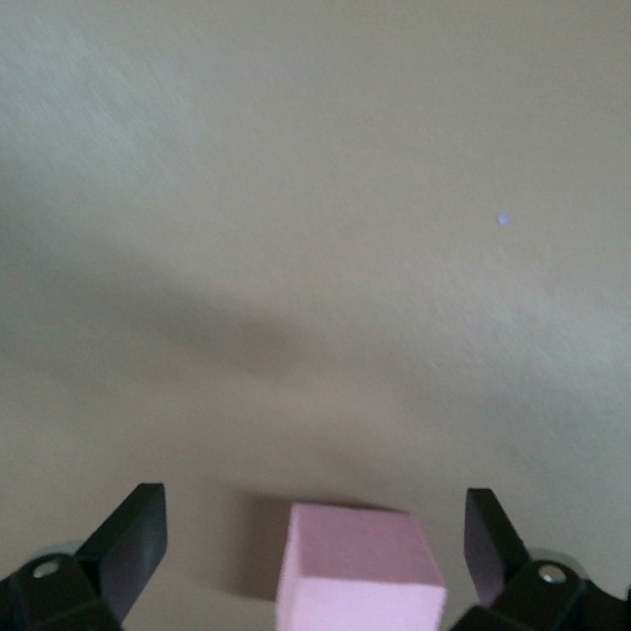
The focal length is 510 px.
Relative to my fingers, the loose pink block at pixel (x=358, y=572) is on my right.
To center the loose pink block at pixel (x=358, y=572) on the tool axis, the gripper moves 0.014 metres right and 0.050 metres down.
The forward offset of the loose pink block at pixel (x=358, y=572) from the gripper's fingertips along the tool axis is 0.048 metres.
